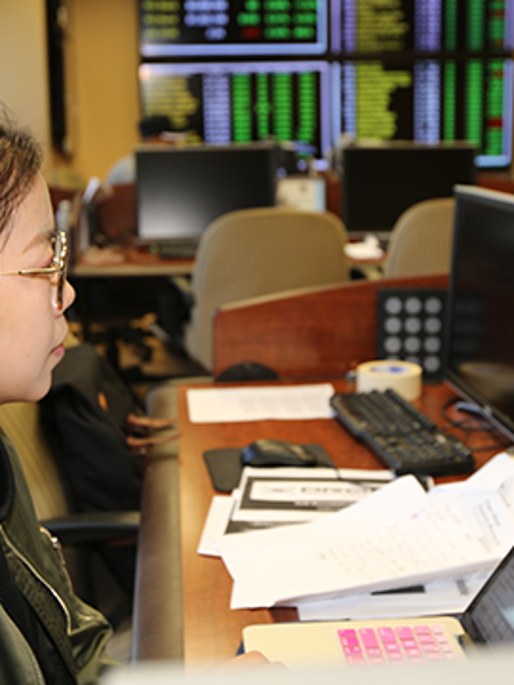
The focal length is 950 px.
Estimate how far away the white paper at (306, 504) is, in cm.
133.6
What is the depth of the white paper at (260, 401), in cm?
194.5
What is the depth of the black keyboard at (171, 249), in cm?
429.7
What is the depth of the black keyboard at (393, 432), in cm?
161.9
